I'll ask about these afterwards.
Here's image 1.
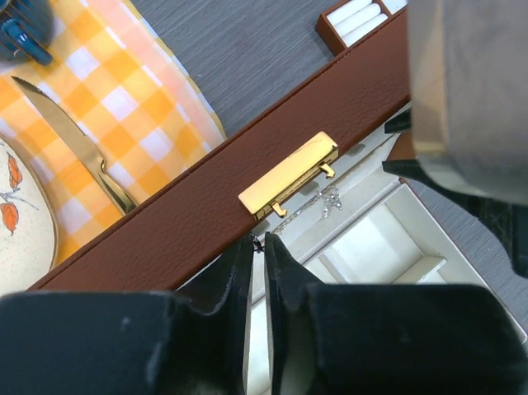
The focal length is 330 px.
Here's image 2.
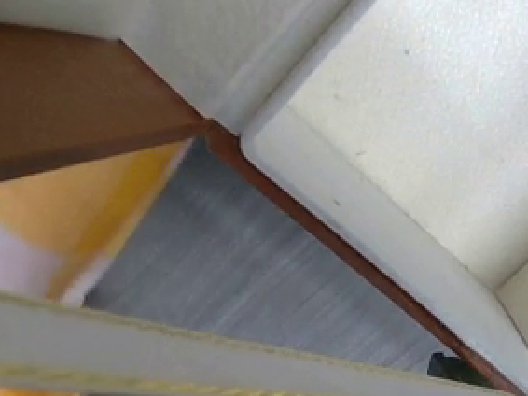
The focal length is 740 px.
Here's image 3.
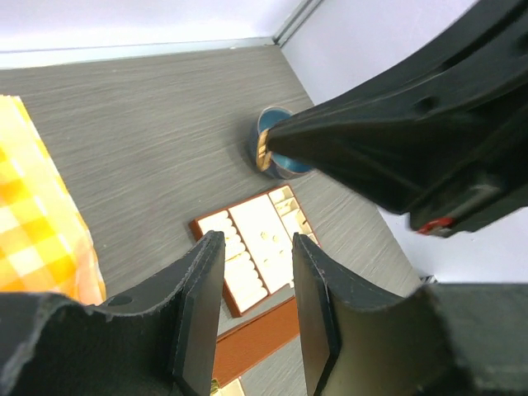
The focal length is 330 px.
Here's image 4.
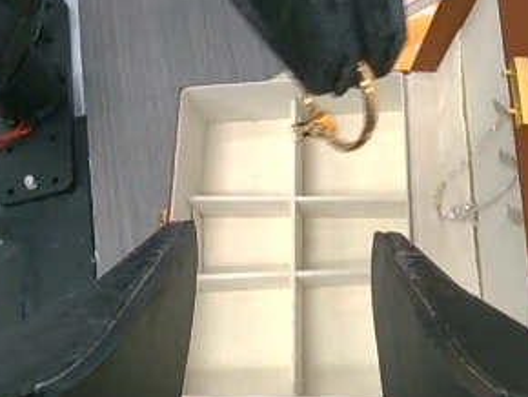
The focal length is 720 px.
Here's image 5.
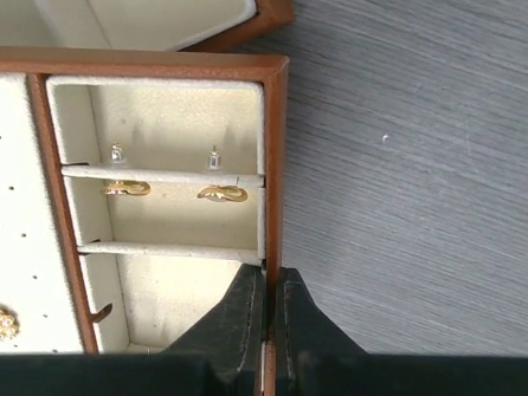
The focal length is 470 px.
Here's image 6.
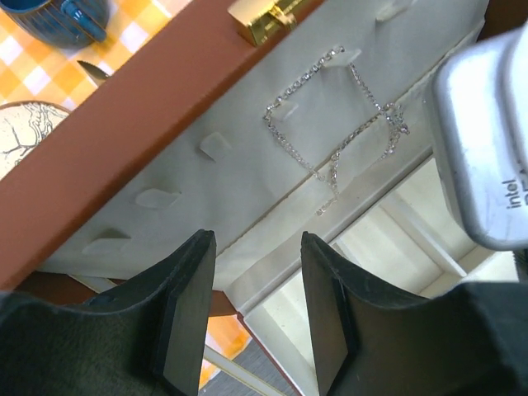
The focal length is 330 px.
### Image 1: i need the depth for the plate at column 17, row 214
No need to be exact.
It's about 28 cm away.

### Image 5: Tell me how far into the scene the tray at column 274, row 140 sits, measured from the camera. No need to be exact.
About 11 cm from the camera.

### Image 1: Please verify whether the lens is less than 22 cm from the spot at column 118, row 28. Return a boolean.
False

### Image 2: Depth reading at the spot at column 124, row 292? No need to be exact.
About 19 cm from the camera.

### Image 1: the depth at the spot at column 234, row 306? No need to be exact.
Close to 7 cm.

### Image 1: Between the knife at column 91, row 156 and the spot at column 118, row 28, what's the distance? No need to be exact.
It's about 13 cm.

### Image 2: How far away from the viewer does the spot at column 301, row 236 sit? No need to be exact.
Depth: 19 cm.

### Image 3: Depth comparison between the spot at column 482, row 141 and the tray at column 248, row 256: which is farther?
The farther one is the tray at column 248, row 256.

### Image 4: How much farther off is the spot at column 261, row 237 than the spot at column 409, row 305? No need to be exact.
It's 43 cm farther away.

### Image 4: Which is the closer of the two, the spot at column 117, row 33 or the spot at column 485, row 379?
The spot at column 485, row 379 is nearer.

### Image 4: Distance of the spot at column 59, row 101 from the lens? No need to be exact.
About 62 cm.

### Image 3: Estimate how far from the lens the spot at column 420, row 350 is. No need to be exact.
It's roughly 4 cm from the lens.

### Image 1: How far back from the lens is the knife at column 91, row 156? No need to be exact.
Looks like 30 cm.

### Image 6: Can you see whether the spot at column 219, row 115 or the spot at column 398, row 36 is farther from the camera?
I think the spot at column 398, row 36.

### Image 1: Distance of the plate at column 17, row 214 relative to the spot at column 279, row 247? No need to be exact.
Best guess: 28 cm.

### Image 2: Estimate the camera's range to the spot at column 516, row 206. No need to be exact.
Its depth is about 18 cm.

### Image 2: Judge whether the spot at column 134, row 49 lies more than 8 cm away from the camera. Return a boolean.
True

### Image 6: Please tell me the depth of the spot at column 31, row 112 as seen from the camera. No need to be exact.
I'd say 31 cm.

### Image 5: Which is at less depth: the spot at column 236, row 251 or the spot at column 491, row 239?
The spot at column 236, row 251, by the look of it.

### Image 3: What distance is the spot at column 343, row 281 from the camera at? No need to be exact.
9 cm, roughly.

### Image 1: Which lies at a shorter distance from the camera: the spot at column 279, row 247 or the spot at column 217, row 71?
That's the spot at column 279, row 247.

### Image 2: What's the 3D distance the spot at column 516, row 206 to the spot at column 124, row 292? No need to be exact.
Best guess: 10 cm.

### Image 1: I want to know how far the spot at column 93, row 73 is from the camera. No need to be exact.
It's 30 cm away.

